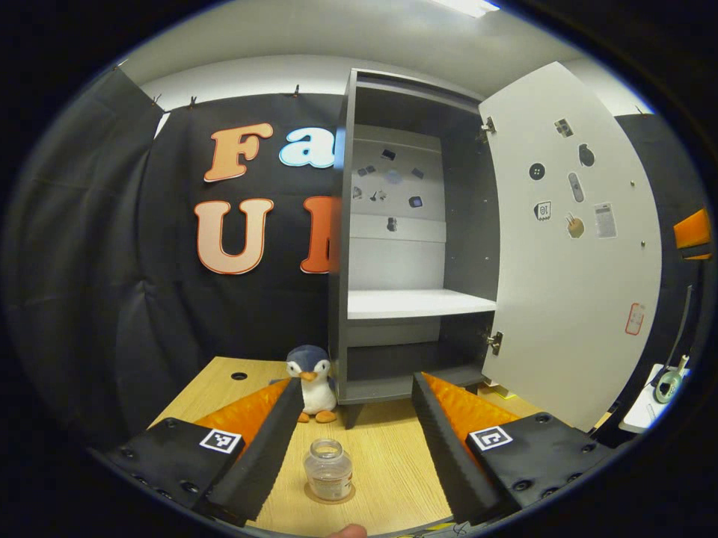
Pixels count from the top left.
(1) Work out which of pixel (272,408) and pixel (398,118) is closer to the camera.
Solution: pixel (272,408)
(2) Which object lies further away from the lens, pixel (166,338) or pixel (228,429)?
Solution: pixel (166,338)
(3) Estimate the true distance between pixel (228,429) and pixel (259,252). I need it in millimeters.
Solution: 823 millimetres
